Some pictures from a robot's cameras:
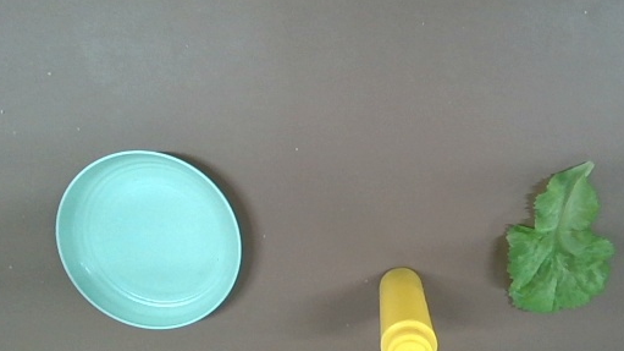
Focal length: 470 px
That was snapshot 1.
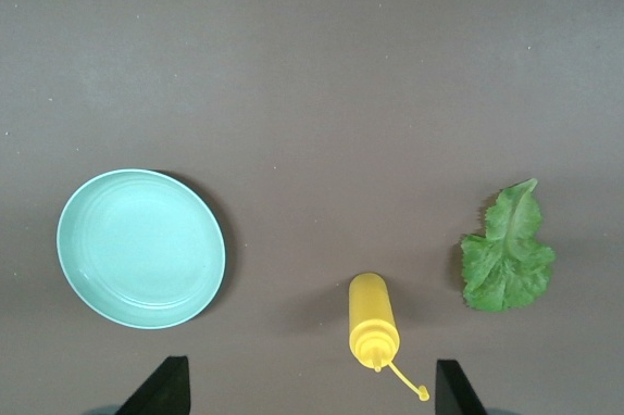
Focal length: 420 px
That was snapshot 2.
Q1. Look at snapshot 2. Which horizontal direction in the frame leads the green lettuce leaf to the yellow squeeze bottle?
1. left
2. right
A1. 1. left

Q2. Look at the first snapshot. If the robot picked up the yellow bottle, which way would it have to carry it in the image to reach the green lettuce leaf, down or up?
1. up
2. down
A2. 1. up

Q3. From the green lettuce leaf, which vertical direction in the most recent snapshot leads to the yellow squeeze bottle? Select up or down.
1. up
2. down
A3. 2. down

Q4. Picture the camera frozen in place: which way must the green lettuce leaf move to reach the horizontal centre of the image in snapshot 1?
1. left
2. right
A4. 1. left

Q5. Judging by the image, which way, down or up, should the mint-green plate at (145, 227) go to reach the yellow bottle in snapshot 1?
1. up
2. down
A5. 2. down

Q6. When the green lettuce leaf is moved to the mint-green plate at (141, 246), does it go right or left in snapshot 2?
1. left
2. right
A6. 1. left

